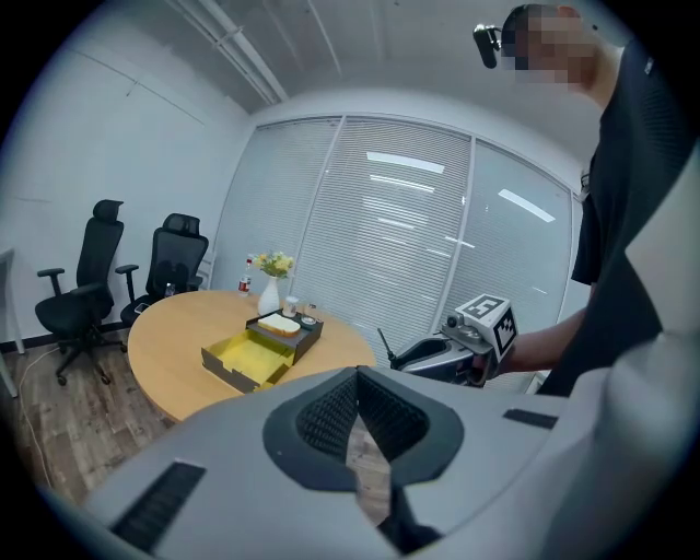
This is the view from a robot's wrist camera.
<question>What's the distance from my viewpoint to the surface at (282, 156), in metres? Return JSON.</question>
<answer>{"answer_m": 1.286}</answer>
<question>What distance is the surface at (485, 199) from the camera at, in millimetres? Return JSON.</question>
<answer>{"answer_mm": 919}</answer>
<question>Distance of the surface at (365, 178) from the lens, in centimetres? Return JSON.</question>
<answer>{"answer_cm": 112.1}</answer>
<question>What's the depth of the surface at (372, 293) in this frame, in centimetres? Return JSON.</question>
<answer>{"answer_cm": 113.8}</answer>
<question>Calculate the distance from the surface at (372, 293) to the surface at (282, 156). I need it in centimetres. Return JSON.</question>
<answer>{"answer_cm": 151.2}</answer>
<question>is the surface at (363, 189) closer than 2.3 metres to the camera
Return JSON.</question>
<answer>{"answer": true}</answer>
